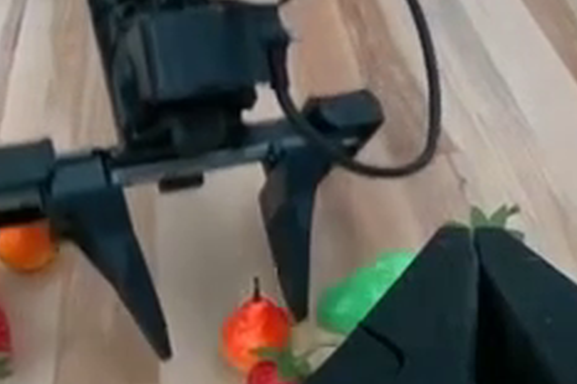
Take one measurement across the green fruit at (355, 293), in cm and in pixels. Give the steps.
Real span ≈ 4.9 cm
Endpoints: (323, 326), (399, 251)
Apparent span = √((399 − 323)² + (326 − 251)²) = 107 px
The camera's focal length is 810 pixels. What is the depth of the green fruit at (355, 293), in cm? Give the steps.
Depth = focal length × real span / apparent span = 810 × 4.9 / 107 = 37.1 cm
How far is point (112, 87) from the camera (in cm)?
35.9
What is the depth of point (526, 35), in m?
0.56
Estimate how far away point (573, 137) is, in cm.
47.5
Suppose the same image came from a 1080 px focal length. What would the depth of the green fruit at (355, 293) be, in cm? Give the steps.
Depth = focal length × real span / apparent span = 1080 × 4.9 / 107 = 49.5 cm
